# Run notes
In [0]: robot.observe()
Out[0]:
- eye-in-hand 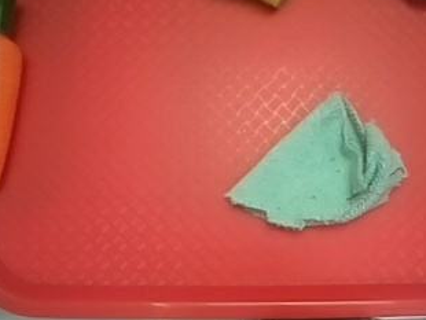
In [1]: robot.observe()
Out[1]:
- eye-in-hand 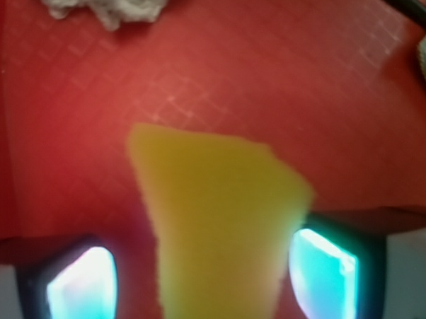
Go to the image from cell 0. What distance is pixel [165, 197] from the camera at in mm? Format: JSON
{"result_mm": 293}
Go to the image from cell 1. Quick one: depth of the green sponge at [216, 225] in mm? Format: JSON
{"result_mm": 81}
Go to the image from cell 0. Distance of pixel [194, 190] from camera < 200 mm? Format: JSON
{"result": false}
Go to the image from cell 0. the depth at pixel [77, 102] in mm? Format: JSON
{"result_mm": 311}
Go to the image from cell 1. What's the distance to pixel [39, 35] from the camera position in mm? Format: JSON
{"result_mm": 75}
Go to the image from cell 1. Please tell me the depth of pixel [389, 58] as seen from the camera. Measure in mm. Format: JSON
{"result_mm": 85}
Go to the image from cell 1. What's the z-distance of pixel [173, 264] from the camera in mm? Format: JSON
{"result_mm": 80}
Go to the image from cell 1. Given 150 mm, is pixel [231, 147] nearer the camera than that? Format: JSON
{"result": true}
